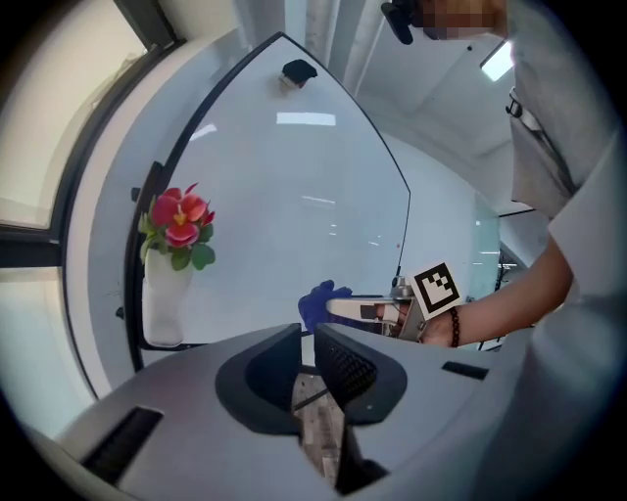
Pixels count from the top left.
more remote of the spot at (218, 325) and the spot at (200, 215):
the spot at (218, 325)
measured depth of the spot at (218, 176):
0.228 metres
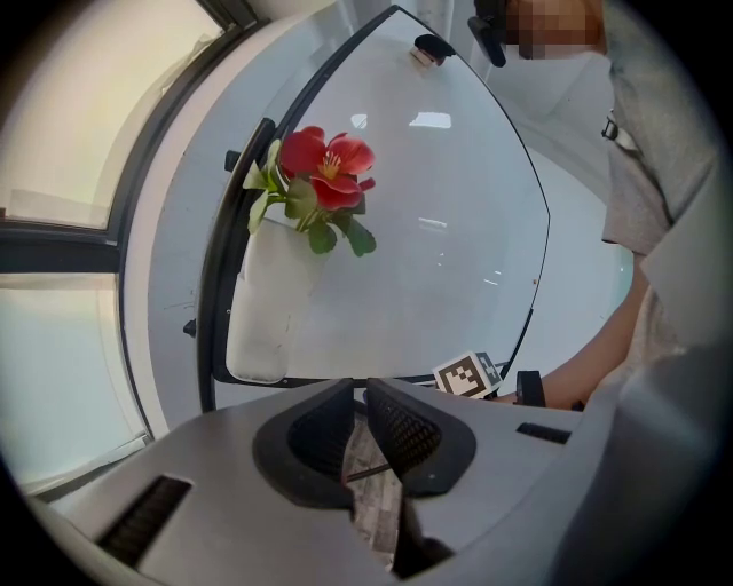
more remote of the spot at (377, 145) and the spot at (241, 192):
the spot at (377, 145)
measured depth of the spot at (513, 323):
0.626 metres
